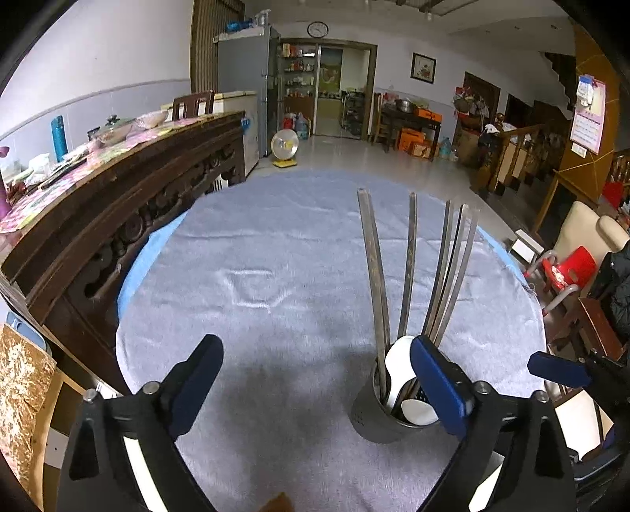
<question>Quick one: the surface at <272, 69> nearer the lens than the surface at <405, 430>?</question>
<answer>no</answer>
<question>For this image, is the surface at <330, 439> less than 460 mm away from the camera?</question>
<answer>yes</answer>
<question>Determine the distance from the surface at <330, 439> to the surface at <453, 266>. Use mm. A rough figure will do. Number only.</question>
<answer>202</answer>
